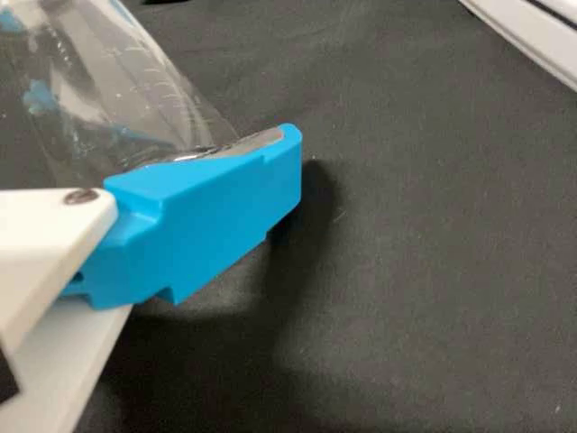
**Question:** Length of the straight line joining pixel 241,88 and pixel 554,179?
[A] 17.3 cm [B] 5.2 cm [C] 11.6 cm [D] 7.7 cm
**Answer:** [A] 17.3 cm

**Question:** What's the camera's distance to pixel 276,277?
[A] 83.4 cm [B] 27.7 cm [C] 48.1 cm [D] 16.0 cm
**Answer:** [D] 16.0 cm

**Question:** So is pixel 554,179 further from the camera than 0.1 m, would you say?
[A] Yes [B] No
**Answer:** [A] Yes

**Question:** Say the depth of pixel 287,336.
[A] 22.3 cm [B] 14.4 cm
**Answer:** [B] 14.4 cm

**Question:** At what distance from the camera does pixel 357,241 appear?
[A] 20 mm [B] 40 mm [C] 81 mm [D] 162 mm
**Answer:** [D] 162 mm

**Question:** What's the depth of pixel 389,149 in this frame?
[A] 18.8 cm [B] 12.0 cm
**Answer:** [A] 18.8 cm

